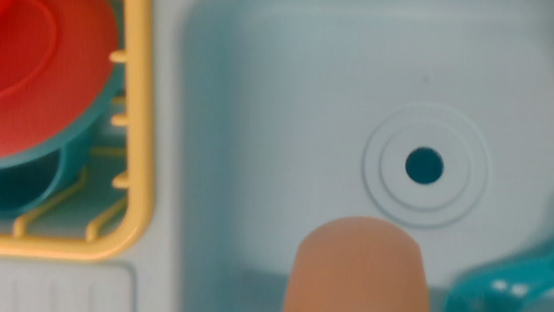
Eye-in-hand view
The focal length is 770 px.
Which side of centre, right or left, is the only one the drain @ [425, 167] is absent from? left
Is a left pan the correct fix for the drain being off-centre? no
